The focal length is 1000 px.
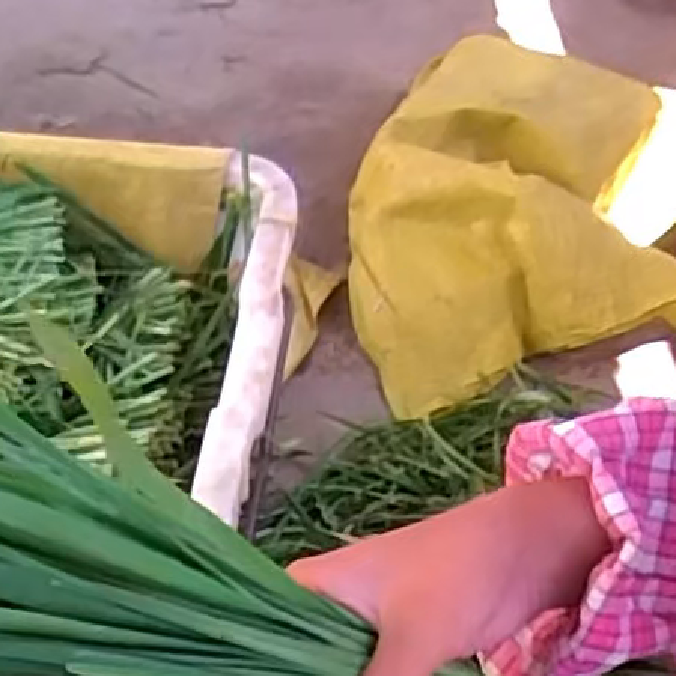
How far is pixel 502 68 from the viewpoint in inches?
53.72

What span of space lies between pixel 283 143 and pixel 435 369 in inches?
20.34

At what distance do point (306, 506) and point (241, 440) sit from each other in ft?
1.348

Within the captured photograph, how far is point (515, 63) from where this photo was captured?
1381mm

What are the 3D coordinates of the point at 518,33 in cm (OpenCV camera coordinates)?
(33.2, -56.2, 195.3)

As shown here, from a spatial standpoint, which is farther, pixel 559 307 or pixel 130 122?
pixel 130 122

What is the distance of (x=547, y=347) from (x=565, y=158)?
0.266 metres

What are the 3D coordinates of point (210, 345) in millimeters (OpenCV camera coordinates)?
(-102, 6, 792)

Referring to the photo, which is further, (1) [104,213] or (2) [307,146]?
(2) [307,146]

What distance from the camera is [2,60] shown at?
5.509ft

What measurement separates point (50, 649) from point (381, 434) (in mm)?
831

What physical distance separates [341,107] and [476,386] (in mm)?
665

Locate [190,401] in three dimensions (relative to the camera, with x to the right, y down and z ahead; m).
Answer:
(-0.115, 0.049, 0.771)

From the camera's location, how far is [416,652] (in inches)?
10.88

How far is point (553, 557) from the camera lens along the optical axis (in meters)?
0.323

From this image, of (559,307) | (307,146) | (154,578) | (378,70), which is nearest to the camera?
(154,578)

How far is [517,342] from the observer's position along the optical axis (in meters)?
1.174

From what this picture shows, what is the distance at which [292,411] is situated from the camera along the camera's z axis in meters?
1.095

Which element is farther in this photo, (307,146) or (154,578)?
(307,146)

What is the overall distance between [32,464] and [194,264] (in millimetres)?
613

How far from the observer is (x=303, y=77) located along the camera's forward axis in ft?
5.435

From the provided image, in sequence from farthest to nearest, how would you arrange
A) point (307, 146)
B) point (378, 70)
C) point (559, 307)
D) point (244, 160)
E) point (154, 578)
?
point (378, 70) > point (307, 146) > point (559, 307) > point (244, 160) > point (154, 578)

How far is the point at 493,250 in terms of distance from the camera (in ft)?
3.931
